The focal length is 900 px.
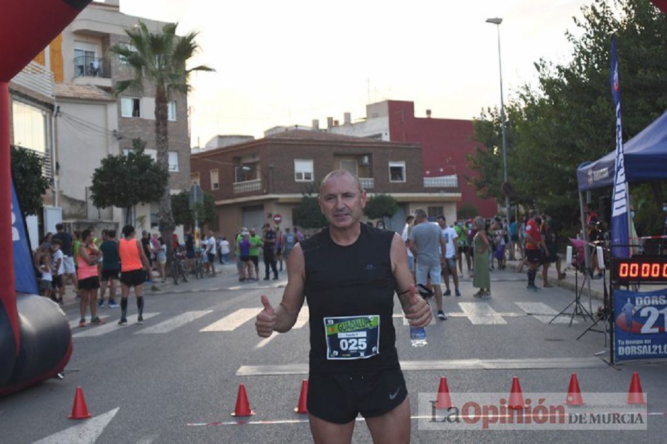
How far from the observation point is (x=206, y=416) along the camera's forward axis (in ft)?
26.3

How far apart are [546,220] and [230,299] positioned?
311 inches

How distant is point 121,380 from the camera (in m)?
10.3

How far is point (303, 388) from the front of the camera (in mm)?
7977

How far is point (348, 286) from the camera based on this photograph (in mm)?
4422

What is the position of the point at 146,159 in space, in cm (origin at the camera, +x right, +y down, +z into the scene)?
(-745, -248, 3588)

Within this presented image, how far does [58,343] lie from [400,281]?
665 cm

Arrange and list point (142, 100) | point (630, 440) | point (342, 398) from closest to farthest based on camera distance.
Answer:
1. point (342, 398)
2. point (630, 440)
3. point (142, 100)

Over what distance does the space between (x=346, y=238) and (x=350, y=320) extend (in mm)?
430

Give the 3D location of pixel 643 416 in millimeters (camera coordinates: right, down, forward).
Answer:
(2603, 1631, 7559)

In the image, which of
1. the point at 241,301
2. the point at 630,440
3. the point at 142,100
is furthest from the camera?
the point at 142,100

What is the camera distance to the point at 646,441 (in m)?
6.66

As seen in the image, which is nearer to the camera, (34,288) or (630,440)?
(630,440)

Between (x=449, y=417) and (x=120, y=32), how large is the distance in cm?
4659

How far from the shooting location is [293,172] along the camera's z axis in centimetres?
5872

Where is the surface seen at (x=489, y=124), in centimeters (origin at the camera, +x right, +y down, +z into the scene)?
(939, -586, 5425)

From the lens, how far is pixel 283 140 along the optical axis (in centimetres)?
5791

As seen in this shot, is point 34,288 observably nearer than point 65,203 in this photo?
Yes

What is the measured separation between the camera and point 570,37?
90.4 feet

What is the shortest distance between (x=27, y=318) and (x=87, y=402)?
52.1 inches

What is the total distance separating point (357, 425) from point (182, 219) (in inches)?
1734

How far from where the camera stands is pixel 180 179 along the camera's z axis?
53031 millimetres
